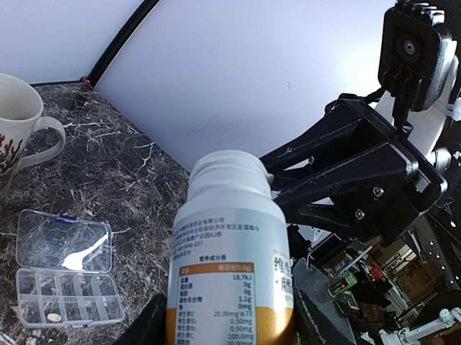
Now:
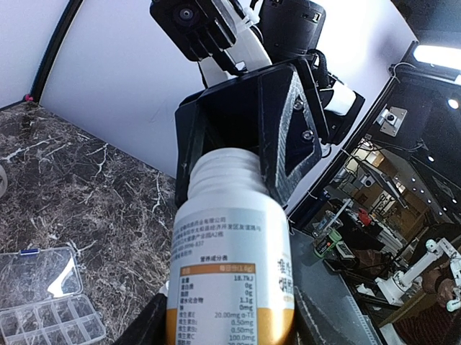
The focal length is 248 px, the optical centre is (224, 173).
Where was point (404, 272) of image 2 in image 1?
[409, 330]
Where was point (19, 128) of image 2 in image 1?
[73, 104]
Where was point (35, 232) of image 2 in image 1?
[73, 203]
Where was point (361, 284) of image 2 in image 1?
[366, 333]
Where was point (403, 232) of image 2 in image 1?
[410, 294]
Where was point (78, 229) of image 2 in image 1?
[115, 213]
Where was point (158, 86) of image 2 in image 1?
[214, 99]
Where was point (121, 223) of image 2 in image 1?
[156, 218]
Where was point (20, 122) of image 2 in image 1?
[75, 99]
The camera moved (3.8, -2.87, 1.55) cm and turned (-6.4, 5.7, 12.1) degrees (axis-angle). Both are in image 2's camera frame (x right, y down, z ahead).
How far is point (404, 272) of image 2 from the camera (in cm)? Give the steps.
Same point in image 1: (409, 330)
Lens distortion: too large to triangulate
Depth ≈ 83.5 cm
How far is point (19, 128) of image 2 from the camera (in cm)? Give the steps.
Same point in image 1: (73, 104)
Lens distortion: too large to triangulate
Depth ≈ 43.9 cm
